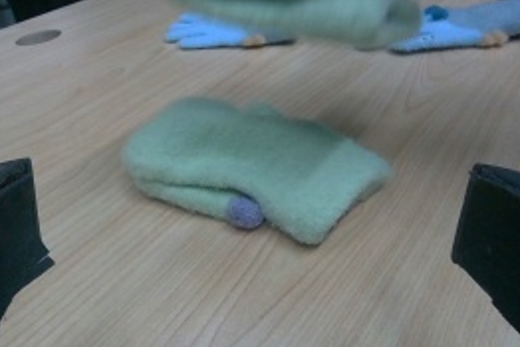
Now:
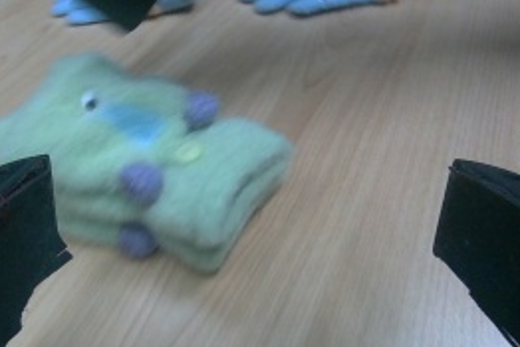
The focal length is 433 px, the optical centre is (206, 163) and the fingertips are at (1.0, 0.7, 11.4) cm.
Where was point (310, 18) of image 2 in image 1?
[411, 55]
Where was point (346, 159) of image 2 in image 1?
[450, 171]
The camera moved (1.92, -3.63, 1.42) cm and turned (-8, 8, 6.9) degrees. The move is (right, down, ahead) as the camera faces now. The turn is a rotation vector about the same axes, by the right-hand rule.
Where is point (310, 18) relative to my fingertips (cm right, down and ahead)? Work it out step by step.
Match in image 1: (411, 55)
Lens distortion: small
Corrected for the turn = (411, 55) rotated by (8, -8, -6.9) degrees = (331, -25)
Shift in y = -25 - 18 = -43 px
Pixels from centre = -25 - 163 = -188 px
Depth = (focal length × move down - pixels from centre × move ahead) / shift = (433 × (-3.63) - (-188) × 1.42) / (-43) = (-1571.79 - (-266.96)) / (-43) = -1304.83 / (-43) = 30.3 cm
Right of the camera = (x - centre x) × depth / focal length = (310 - 206) × 30.3 / 433 = 7.3 cm
Down from the camera = (y - centre y) × depth / focal length = (18 - 163) × 30.3 / 433 = -10.1 cm
Offset = (right, down, depth) - fingertips = (7.3, -10.1, 30.3) - (1.0, 0.7, 11.4) = (6.3, -10.8, 18.9) cm
Would closing now pinch that exact spot? no
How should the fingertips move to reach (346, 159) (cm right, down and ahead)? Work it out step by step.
Match in image 1: (450, 171)
Lens distortion: small
Corrected for the turn = (450, 171) rotated by (8, -8, -6.9) degrees = (374, 87)
Shift in y = 87 - 159 = -72 px
Pixels from centre = 87 - 163 = -76 px
Depth = (focal length × move down - pixels from centre × move ahead) / shift = (433 × (-3.63) - (-76) × 1.42) / (-72) = (-1571.79 - (-107.92)) / (-72) = -1463.87 / (-72) = 20.3 cm
Right of the camera = (x - centre x) × depth / focal length = (346 - 206) × 20.3 / 433 = 6.6 cm
Down from the camera = (y - centre y) × depth / focal length = (159 - 163) × 20.3 / 433 = -0.2 cm
Offset = (right, down, depth) - fingertips = (6.6, -0.2, 20.3) - (1.0, 0.7, 11.4) = (5.6, -0.9, 8.9) cm
Would closing now pinch that exact spot? no
